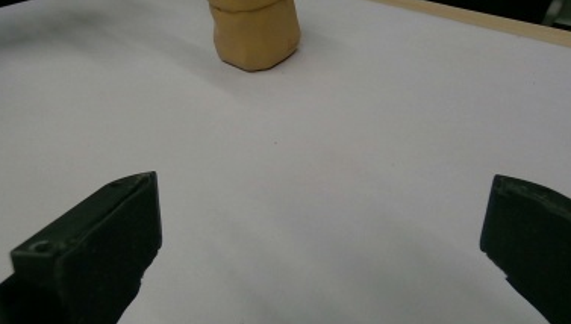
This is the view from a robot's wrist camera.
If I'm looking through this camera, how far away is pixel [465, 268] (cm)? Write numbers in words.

sixteen centimetres

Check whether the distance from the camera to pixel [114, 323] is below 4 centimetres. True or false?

false

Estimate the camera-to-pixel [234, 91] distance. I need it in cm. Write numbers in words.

twenty-nine centimetres

